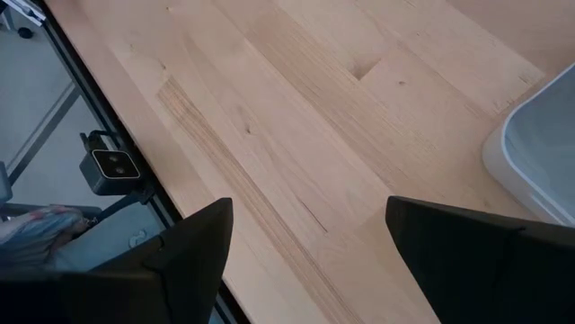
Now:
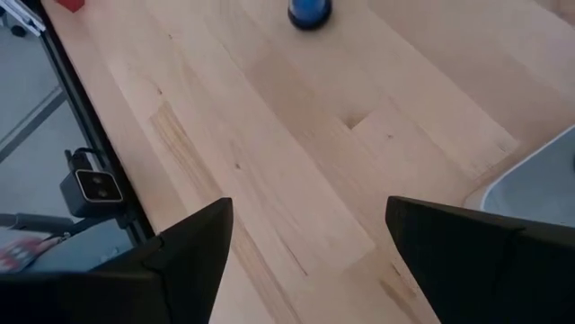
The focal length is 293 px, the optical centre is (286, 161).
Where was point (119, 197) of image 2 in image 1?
[137, 174]
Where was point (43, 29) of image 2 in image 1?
[43, 18]
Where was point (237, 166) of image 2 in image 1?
[248, 132]
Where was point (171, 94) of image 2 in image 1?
[174, 67]
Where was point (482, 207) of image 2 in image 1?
[504, 150]
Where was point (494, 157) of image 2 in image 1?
[516, 91]
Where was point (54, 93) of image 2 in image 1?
[69, 89]
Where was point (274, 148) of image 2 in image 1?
[283, 109]
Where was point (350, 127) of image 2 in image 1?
[359, 77]
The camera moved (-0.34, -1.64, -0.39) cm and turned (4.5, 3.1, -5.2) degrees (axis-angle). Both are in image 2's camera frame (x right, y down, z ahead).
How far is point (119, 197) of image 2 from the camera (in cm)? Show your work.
Same point in image 1: (137, 174)
Lens distortion: small
Corrected for the turn = (137, 174) rotated by (-4.5, -3.1, 5.2) degrees = (114, 183)
Disparity in y = 183 - 197 = -14 px
Pixels from centre = 183 - 161 = 22 px
Depth = (focal length * move down - pixels from centre * move ahead) / disparity = (293 * (-1.64) - 22 * (-0.39)) / (-14) = (-480.52 - (-8.58)) / (-14) = -471.94 / (-14) = 33.7 cm
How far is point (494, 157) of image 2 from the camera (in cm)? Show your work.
Same point in image 1: (516, 91)
Lens distortion: small
Corrected for the turn = (516, 91) rotated by (-4.5, -3.1, 5.2) degrees = (493, 136)
Disparity in y = 136 - 157 = -21 px
Pixels from centre = 136 - 161 = -25 px
Depth = (focal length * move down - pixels from centre * move ahead) / disparity = (293 * (-1.64) - (-25) * (-0.39)) / (-21) = (-480.52 - 9.75) / (-21) = -490.27 / (-21) = 23.3 cm
